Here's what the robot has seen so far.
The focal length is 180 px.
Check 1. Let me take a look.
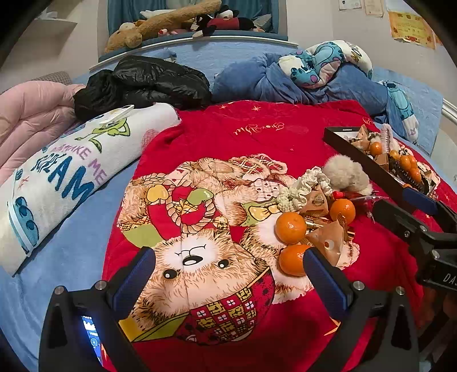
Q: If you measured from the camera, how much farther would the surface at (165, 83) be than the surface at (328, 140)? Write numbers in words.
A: Sixteen centimetres
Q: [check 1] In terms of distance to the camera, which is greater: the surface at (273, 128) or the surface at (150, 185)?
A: The surface at (273, 128)
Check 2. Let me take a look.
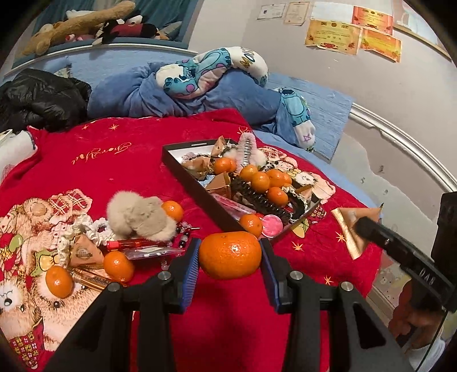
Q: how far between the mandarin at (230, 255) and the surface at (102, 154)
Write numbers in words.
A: Forty-four centimetres
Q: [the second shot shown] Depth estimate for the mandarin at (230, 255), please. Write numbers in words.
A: Ten centimetres
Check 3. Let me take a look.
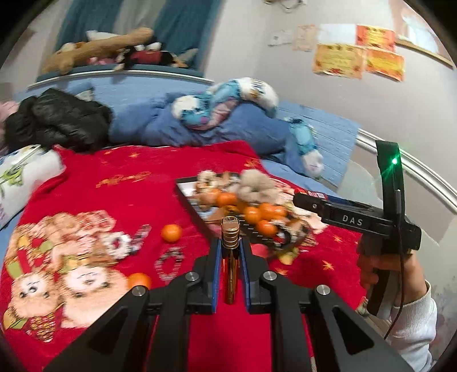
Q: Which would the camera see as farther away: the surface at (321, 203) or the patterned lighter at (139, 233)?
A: The patterned lighter at (139, 233)
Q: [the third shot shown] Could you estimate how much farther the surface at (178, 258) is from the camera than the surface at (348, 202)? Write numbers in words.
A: Seven centimetres
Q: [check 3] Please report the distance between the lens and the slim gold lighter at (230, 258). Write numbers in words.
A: Eleven centimetres
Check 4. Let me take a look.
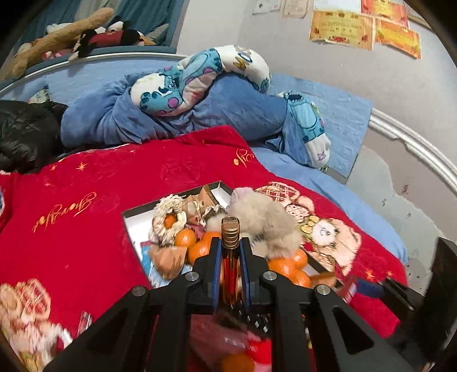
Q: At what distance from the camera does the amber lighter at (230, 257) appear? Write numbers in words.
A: Eleven centimetres
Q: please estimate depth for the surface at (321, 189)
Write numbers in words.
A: Fifty centimetres
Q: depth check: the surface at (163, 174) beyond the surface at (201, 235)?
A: Yes
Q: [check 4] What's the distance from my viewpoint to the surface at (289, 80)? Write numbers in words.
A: Seventy-nine centimetres
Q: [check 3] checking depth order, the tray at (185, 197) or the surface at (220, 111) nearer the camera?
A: The tray at (185, 197)
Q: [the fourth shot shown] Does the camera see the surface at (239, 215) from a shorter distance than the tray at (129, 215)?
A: Yes
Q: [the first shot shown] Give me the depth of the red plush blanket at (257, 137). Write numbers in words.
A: Forty-two centimetres
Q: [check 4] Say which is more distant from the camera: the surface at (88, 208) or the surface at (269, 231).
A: The surface at (88, 208)
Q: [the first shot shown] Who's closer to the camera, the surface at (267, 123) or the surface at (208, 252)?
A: The surface at (208, 252)
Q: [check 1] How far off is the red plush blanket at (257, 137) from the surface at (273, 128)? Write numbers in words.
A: Nine centimetres
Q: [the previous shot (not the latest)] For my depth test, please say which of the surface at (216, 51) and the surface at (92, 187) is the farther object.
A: The surface at (216, 51)
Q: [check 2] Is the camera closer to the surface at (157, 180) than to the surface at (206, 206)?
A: No
